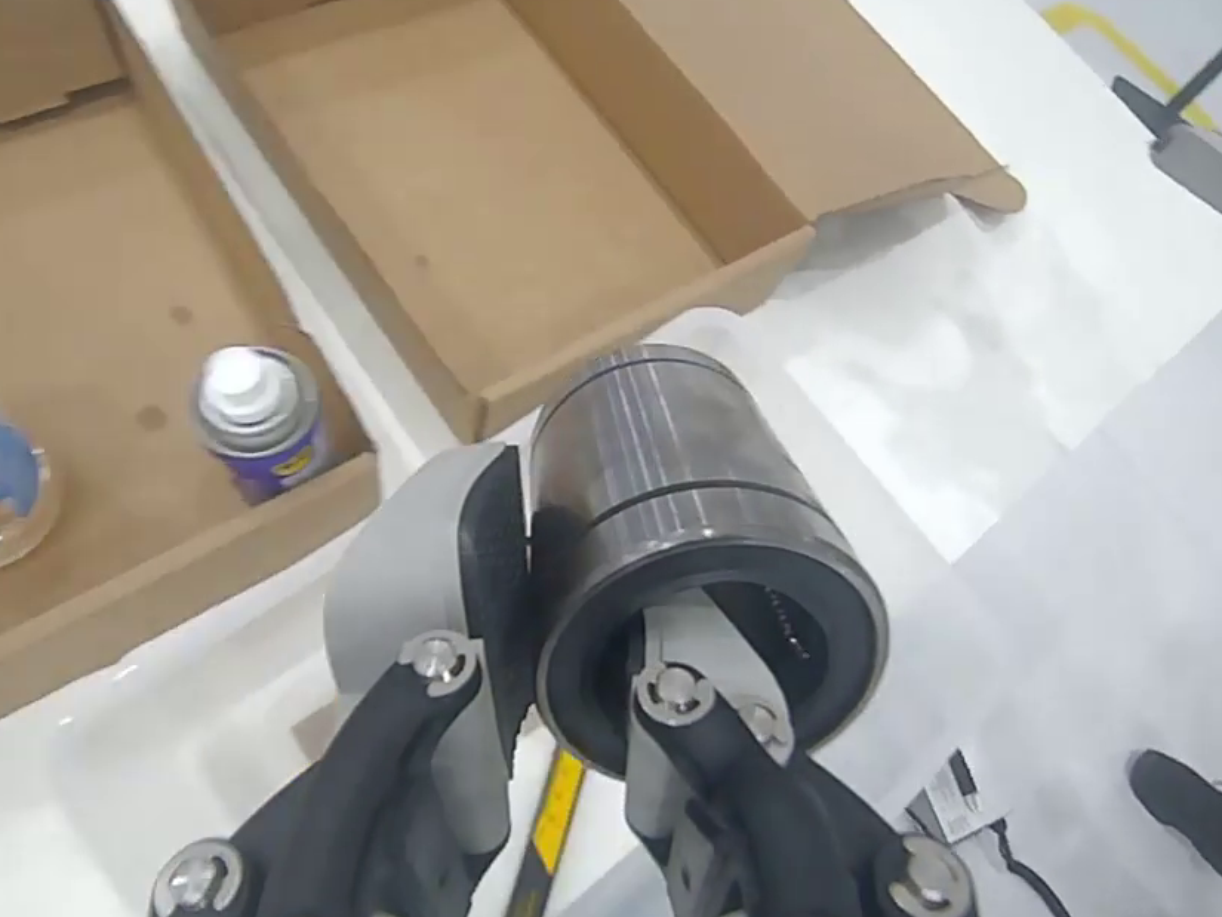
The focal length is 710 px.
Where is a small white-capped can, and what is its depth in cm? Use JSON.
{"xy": [258, 402], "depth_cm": 23.7}
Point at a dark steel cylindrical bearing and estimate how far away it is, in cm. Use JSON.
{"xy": [667, 489], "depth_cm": 11.2}
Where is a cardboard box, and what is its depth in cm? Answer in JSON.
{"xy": [562, 102], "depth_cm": 44.8}
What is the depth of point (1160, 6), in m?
2.152
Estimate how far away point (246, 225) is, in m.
0.303
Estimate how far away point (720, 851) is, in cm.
8.0
